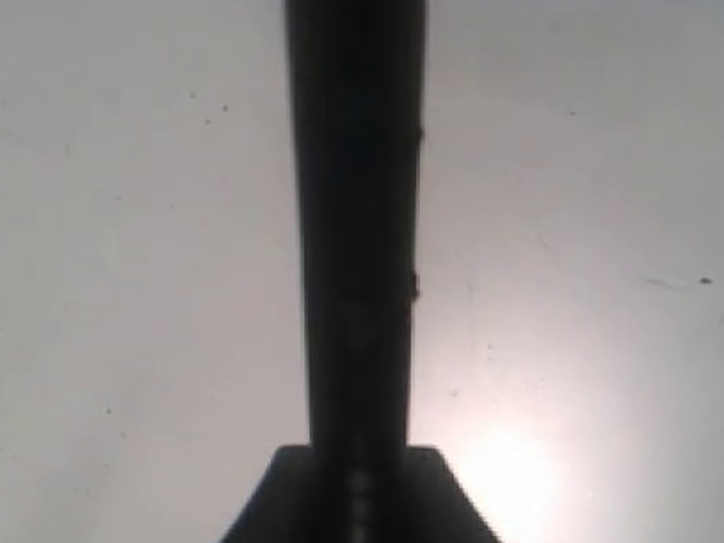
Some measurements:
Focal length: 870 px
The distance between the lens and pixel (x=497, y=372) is 7.8in.
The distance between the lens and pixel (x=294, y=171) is 6.9in.
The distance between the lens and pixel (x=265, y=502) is 3.8in.
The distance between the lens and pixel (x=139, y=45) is 6.6in.
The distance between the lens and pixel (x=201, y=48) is 6.3in.
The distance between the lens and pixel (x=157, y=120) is 7.1in.
